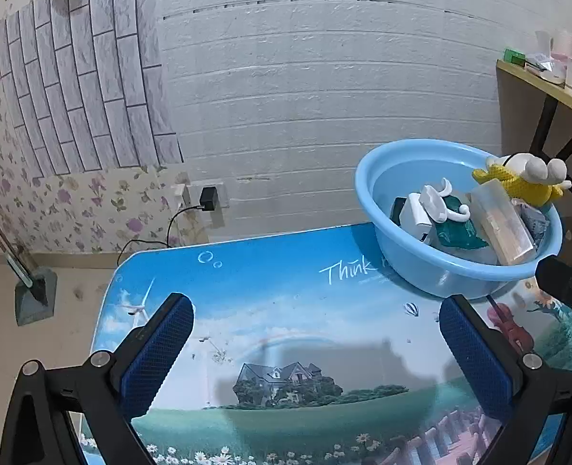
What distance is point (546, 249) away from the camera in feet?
0.673

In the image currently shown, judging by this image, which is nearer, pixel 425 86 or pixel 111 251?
pixel 425 86

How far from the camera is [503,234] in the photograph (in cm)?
21.9

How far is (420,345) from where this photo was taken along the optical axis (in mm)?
251

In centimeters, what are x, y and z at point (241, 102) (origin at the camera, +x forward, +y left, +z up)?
(66.8, 11.6, 31.5)

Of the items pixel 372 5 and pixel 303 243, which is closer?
pixel 303 243

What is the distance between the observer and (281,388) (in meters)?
0.237

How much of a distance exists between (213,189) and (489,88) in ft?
2.818

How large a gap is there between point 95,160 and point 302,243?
760 mm

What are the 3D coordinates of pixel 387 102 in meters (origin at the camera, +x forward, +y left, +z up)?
(0.668, -0.258, 0.332)

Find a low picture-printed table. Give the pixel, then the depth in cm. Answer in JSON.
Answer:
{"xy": [293, 298], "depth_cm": 31.2}

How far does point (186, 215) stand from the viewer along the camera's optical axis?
0.912m

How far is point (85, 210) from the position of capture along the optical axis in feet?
2.911

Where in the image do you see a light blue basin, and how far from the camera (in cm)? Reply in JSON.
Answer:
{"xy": [409, 264], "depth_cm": 26.9}

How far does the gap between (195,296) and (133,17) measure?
0.654 m

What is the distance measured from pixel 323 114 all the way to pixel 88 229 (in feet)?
3.084

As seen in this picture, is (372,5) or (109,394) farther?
(372,5)

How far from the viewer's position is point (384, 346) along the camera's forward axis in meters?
0.257

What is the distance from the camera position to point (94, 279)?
1037 millimetres
